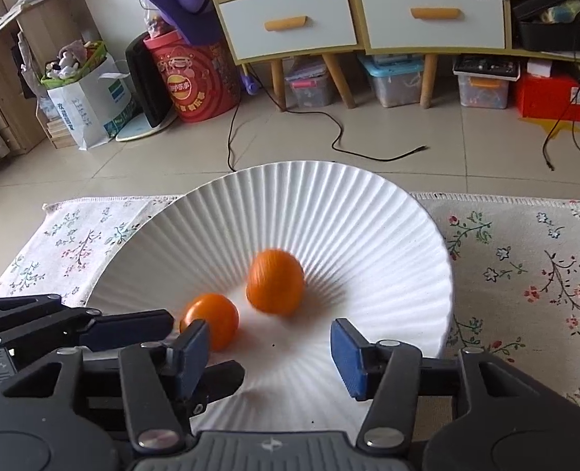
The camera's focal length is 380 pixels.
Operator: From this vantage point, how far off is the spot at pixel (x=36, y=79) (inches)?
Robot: 49.5 in.
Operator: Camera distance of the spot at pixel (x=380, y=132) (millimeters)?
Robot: 962 mm.
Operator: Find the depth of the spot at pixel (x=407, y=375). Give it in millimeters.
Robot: 78 mm.
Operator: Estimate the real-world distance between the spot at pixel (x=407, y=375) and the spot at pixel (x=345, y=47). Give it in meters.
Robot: 1.003 m.
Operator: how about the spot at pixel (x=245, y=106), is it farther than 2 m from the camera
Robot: Nope.
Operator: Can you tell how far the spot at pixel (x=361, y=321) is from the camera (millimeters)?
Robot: 183 mm.
